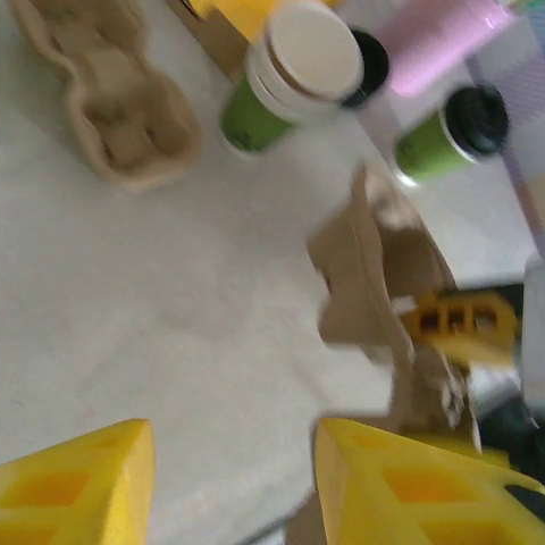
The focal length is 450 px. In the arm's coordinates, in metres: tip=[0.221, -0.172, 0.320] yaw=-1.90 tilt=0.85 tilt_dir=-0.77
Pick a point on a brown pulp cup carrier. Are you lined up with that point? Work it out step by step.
Brown pulp cup carrier: pixel (135, 124)
Going straight down, the gripper lands at: (68, 418)
Offset right in the image: about 0.033 m
Offset up in the image: about 0.264 m
Image right, in the arm's axes = (cos(yaw), sin(yaw)) = (cos(-1.90), sin(-1.90)) = (-0.323, -0.946)
Image up, in the arm's axes = (-sin(yaw), cos(yaw)) = (0.946, -0.323)
Move = offset right * image right + offset up * image up = 0.033 * (-0.323, -0.946) + 0.264 * (0.946, -0.323) = (0.239, -0.116) m
Goal = tip + move = (0.221, -0.172) + (0.239, -0.116) = (0.460, -0.288) m
Distance to move = sqrt(0.239^2 + (-0.116)^2) = 0.266 m
Lined up (within 0.02 m)? 0.266 >= 0.02, so no
